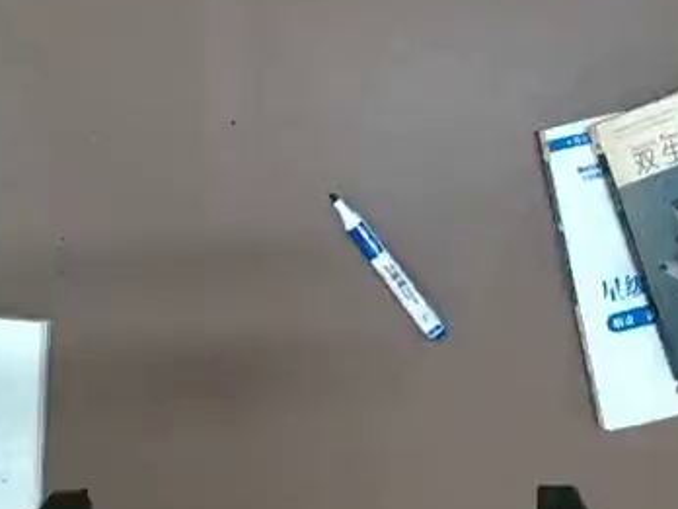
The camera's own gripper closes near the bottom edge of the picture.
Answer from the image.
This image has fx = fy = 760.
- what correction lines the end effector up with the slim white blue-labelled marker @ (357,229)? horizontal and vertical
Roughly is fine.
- 3 mm to the right / 6 mm up
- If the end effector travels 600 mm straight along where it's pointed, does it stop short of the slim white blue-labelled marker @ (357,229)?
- No
